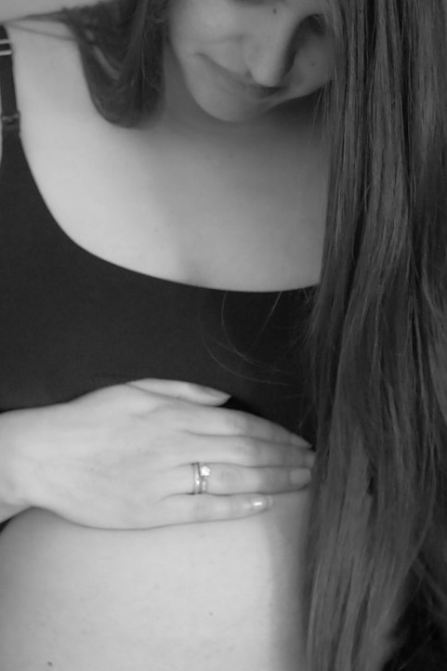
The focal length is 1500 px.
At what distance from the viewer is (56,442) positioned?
1.11 meters

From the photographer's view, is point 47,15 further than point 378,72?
Yes

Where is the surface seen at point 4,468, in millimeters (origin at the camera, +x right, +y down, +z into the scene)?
(-162, 99, 1101)

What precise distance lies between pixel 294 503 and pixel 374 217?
0.76 feet

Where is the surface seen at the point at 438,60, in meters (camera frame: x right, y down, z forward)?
(0.16, -0.20, 1.12)

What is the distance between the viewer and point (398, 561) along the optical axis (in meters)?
1.15

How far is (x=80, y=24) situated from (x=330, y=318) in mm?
397

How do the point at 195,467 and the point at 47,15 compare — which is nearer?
the point at 195,467

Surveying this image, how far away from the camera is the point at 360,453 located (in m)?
1.14

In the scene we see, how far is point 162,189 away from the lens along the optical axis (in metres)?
1.28

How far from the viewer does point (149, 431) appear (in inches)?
44.5

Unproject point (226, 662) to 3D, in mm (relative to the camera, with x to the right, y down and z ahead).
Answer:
(2, 247, 1127)

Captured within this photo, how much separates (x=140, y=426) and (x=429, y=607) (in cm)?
28

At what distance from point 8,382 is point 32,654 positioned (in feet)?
0.71

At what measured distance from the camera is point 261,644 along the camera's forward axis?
114 centimetres

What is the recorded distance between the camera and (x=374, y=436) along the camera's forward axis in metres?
1.14

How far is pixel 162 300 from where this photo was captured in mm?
1190

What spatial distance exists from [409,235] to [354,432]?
0.51 feet

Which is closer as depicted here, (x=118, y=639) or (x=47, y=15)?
(x=118, y=639)

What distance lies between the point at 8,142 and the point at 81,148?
0.21 ft

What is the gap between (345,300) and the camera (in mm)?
1155
